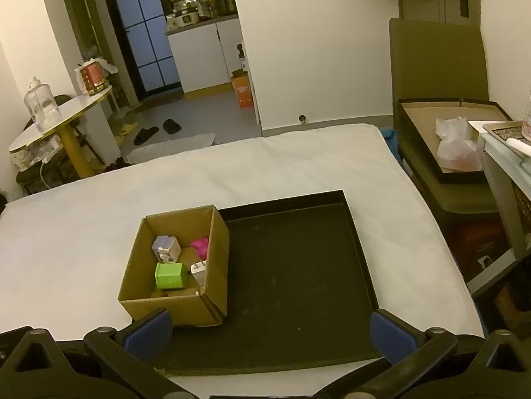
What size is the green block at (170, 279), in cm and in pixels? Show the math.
Actual size ≈ 4.6 cm
Endpoints: (170, 263), (170, 289)
Size in pixels = 289 - 263 = 26 px
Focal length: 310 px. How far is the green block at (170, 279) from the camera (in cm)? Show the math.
Depth = focal length · actual size / size in pixels = 310 · 4.6 / 26 = 54.8 cm
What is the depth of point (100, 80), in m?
1.07
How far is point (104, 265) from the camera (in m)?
0.64
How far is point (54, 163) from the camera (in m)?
1.39
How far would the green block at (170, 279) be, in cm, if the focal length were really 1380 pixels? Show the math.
Depth = focal length · actual size / size in pixels = 1380 · 4.6 / 26 = 244.2 cm
